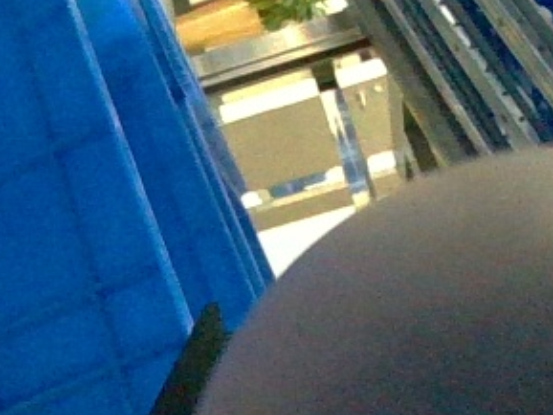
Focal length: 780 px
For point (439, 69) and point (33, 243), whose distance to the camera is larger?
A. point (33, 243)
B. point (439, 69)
B. point (439, 69)
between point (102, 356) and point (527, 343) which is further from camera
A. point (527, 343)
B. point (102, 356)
B. point (102, 356)
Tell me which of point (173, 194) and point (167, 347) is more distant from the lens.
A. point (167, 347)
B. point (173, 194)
B. point (173, 194)
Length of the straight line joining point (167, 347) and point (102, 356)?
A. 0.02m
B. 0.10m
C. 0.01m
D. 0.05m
A. 0.02m
